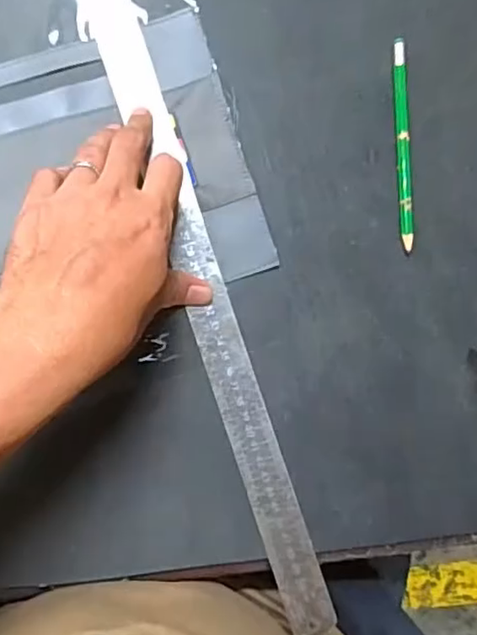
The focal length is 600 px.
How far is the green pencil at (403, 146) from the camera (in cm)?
39.0
